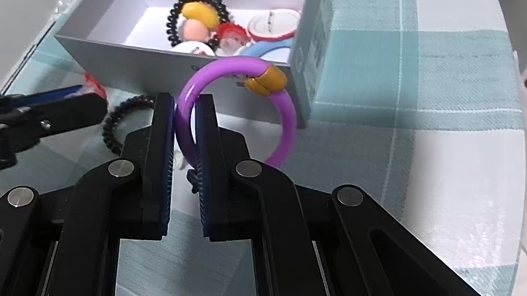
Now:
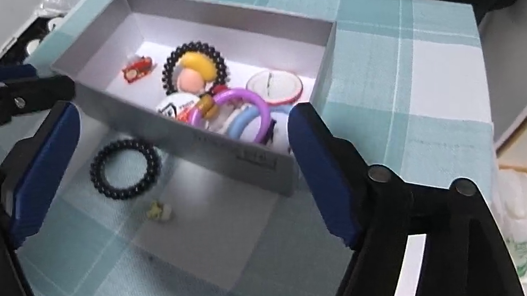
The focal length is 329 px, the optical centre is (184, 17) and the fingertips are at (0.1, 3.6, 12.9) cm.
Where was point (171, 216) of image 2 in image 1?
[183, 164]
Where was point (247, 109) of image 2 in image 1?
[252, 46]
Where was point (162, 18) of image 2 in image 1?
out of view
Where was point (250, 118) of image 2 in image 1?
[256, 54]
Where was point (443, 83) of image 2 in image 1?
out of view
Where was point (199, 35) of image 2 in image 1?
out of view
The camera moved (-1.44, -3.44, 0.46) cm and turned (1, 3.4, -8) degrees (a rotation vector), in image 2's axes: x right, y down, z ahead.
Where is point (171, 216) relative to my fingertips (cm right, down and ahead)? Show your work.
Same point in image 1: (183, 164)
Lens distortion: too large to triangulate
Estimated depth ≈ 18.2 cm
Right of the camera ≈ -0.8 cm
Down from the camera ≈ 12.7 cm
From the fingertips = (right, down, depth) - fingertips = (-0.8, 12.7, 18.2) - (0.1, 3.6, 12.9) = (-0.9, 9.1, 5.3) cm
Would closing now pinch that exact spot? no
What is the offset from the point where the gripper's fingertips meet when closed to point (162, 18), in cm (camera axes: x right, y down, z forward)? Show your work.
Same point in image 1: out of view, so can't triangulate
Estimated depth ≈ 27.9 cm
Right of the camera = (x - centre x) × depth / focal length = (162 - 184) × 27.9 / 329 = -1.9 cm
Down from the camera = (y - centre y) × depth / focal length = (18 - 17) × 27.9 / 329 = 0.1 cm
From the fingertips = (right, down, depth) - fingertips = (-1.9, 0.1, 27.9) - (0.1, 3.6, 12.9) = (-2.0, -3.5, 15.0) cm
Would closing now pinch that exact spot? no
